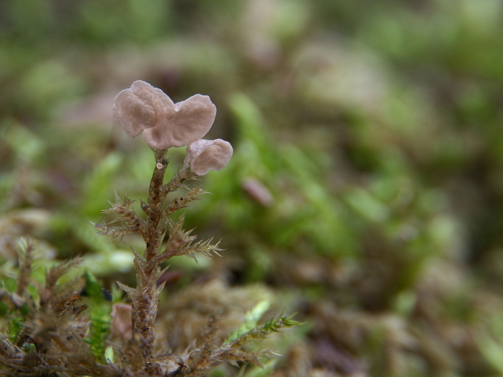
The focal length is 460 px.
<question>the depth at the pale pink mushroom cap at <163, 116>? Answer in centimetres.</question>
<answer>Around 3.8cm.</answer>
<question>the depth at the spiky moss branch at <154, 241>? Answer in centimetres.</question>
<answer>Around 4.2cm.</answer>
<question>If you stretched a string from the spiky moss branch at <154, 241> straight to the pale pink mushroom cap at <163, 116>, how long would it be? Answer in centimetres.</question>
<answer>Around 1.1cm.</answer>
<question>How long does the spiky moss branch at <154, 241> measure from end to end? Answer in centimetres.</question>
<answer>Around 1.8cm.</answer>
